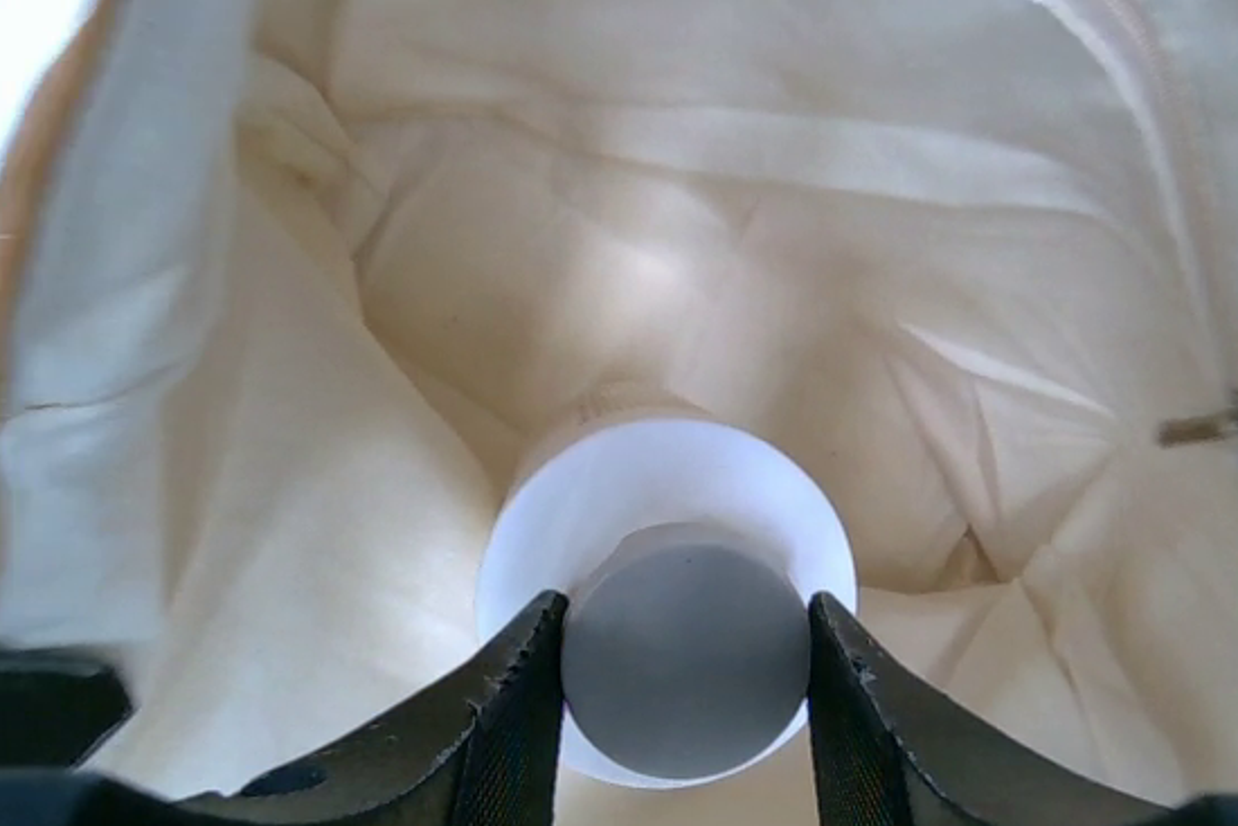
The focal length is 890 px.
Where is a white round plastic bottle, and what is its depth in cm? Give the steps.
Pixel: (665, 478)
Edge pixels: (569, 445), (776, 745)
Span in pixels = √((776 - 569)² + (745 - 445)²) = 364 px
Physical span ≈ 5.8 cm
Distance = focal length · physical span / span in pixels = 890 · 5.8 / 364 = 14.2 cm
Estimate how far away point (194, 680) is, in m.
0.19
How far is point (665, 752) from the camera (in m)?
0.13
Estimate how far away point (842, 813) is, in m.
0.11
